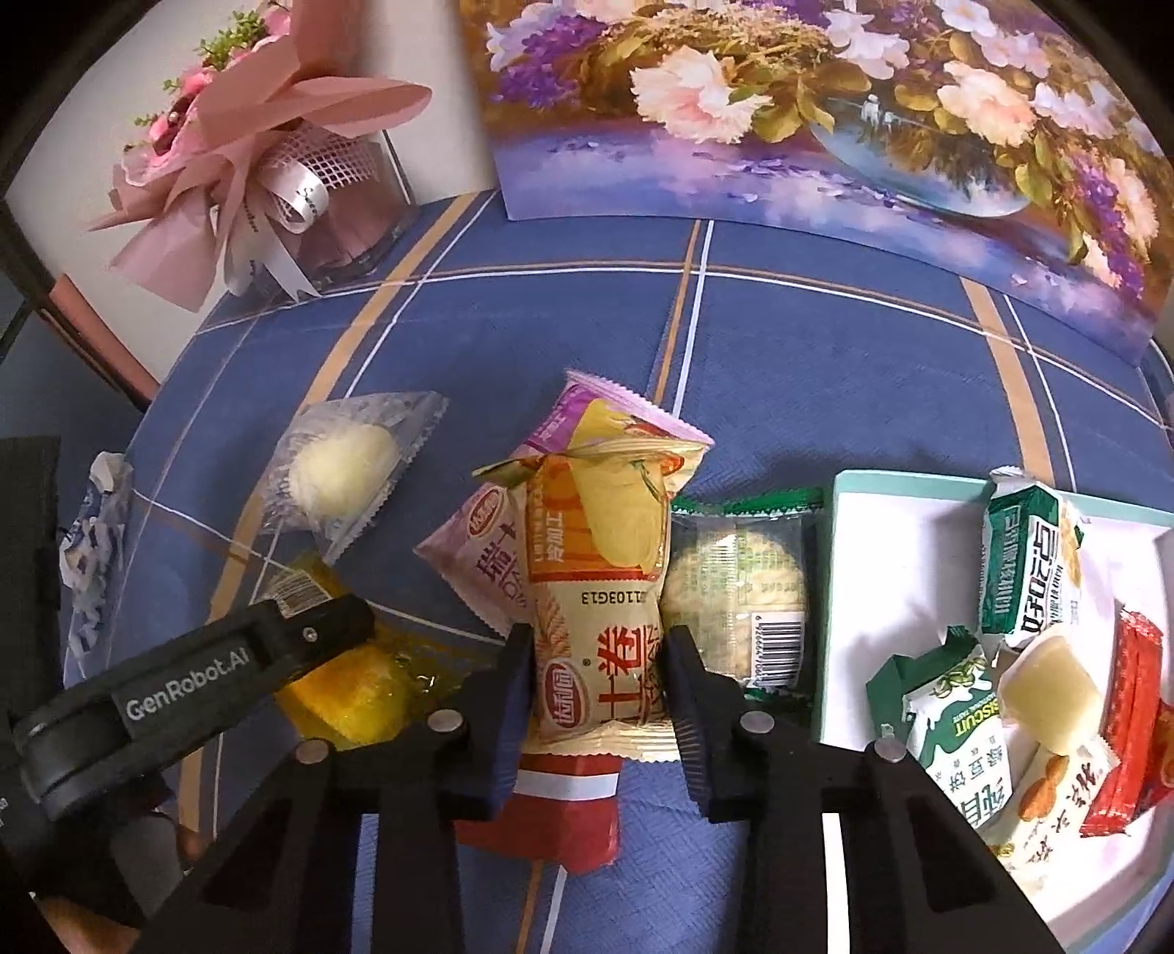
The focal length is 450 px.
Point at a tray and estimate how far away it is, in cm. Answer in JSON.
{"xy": [907, 534], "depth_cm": 15.1}
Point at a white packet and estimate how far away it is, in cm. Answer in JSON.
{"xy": [344, 452], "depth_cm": 17.3}
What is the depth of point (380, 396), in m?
0.181
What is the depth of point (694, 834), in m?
0.126
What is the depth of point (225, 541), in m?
0.221
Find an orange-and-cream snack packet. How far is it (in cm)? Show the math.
Position in the image: (593, 505)
Endpoints: (589, 444), (650, 721)
Size in the image = √((650 − 589)² + (721 − 444)²) = 284 px
Actual size ≈ 7.2 cm
Distance = focal length × actual size / size in the image = 450 × 7.2 / 284 = 11.4 cm
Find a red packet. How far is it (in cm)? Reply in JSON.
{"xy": [560, 816], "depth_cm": 11.6}
